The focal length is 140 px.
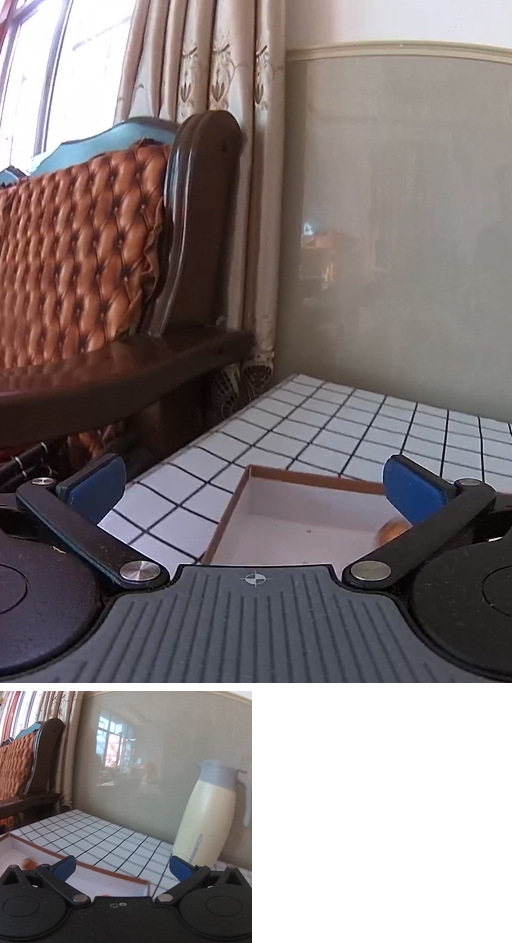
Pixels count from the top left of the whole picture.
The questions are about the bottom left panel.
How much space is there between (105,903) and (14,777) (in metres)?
0.713

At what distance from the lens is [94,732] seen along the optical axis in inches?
20.97

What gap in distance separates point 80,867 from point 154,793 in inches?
13.52

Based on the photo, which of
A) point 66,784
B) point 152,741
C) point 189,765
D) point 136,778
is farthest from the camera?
point 66,784

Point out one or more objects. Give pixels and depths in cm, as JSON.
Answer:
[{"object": "box", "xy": [107, 878], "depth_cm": 23.6}, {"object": "jug", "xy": [207, 822], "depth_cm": 28.8}]

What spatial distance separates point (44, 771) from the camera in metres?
0.529

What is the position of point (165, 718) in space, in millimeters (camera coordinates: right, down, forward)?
(133, -337, 397)

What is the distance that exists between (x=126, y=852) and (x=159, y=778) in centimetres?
26.3

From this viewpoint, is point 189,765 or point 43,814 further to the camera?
point 43,814

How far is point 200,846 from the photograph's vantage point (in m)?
0.298

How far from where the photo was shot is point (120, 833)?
0.473m

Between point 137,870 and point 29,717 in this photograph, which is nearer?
point 137,870

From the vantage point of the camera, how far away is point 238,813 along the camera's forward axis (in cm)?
35.8

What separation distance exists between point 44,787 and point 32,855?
15.39 inches

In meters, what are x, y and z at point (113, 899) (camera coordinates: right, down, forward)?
(-0.005, 0.036, 0.056)

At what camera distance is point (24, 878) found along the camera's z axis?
0.202 feet

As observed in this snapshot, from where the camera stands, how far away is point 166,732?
411 mm

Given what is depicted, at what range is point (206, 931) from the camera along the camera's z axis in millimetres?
33
